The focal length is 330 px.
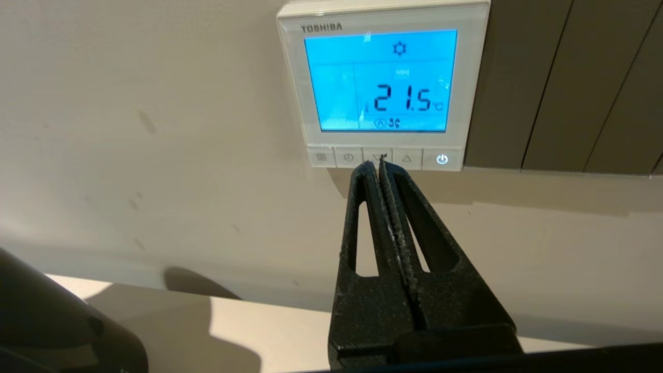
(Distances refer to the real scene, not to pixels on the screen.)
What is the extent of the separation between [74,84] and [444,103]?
8.46 inches

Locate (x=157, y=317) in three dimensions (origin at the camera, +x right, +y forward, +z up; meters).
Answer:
(-0.171, 0.328, -0.127)

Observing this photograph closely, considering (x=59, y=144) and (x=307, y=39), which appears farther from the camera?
(x=59, y=144)

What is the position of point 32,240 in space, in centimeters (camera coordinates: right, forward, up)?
(-31.9, 35.8, -5.7)

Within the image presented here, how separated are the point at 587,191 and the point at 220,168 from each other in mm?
223

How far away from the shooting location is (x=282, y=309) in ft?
1.058

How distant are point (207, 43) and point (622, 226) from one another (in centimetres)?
25.7

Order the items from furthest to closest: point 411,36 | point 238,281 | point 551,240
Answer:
point 238,281
point 551,240
point 411,36

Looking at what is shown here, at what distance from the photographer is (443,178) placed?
199 millimetres

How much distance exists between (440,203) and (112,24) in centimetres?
20.7

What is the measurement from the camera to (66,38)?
7.20 inches

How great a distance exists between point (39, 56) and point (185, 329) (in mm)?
247

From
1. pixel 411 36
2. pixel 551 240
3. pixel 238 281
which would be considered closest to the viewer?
pixel 411 36

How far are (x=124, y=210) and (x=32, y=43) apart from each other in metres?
0.139

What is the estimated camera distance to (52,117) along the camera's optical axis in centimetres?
22.7

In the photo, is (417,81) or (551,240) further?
(551,240)

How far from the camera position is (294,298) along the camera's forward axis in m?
0.339

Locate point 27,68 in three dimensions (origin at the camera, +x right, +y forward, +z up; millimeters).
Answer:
(-183, 202, 72)

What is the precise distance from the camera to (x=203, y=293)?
37.0 cm

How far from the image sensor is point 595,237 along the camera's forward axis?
0.687ft

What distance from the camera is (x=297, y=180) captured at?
22.3cm

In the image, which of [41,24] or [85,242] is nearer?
[41,24]

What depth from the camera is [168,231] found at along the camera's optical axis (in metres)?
0.296
